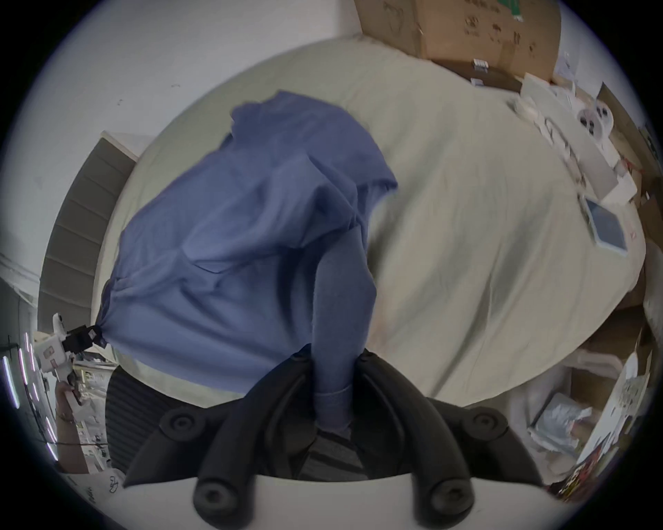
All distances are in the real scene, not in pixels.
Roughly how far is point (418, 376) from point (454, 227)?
122 mm

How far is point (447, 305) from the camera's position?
12.7cm

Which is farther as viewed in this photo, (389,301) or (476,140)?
(476,140)

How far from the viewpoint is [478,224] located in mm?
136

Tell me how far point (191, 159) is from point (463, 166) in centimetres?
46.5

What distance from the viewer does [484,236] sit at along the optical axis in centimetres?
13.2

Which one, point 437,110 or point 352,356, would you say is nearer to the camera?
point 352,356

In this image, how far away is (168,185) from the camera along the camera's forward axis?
0.992ft

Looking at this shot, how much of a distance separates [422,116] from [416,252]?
0.194 metres

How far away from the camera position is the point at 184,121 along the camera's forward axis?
0.480 m

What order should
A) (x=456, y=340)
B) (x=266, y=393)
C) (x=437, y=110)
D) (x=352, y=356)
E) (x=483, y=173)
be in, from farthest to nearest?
(x=437, y=110)
(x=483, y=173)
(x=456, y=340)
(x=352, y=356)
(x=266, y=393)

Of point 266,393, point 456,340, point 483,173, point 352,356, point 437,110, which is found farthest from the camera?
point 437,110

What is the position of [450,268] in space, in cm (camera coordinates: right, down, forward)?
(9.1, 0.3, 13.3)

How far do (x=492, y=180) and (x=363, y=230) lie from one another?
0.149 metres

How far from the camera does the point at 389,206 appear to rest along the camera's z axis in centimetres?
16.2

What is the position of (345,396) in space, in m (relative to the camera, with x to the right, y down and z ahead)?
(0.007, 0.064, 0.082)

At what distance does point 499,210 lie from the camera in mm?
133

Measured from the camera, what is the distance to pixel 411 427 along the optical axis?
44 mm

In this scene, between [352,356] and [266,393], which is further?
[352,356]

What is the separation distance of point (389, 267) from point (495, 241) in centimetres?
9.9

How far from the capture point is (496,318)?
0.112 metres

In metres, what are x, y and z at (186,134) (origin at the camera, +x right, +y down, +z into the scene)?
(-0.429, -0.390, 0.389)

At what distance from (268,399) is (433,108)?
33.5 cm
